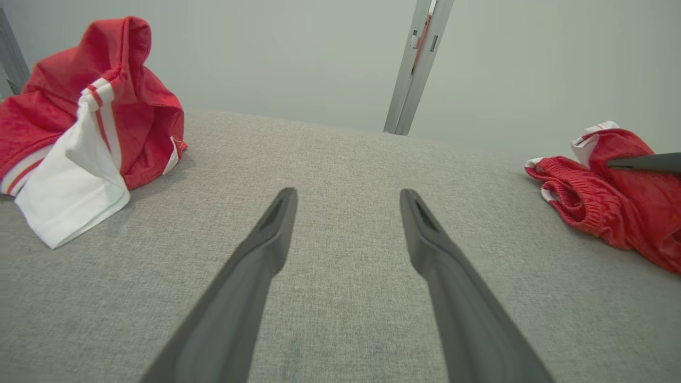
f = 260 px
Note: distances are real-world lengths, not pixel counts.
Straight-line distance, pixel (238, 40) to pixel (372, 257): 623 millimeters.
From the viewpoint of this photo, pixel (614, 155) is 269 millimeters away.
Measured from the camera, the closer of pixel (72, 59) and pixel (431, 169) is pixel (72, 59).
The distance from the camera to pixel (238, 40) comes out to 607 millimeters.
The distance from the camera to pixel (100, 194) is 204 millimeters.
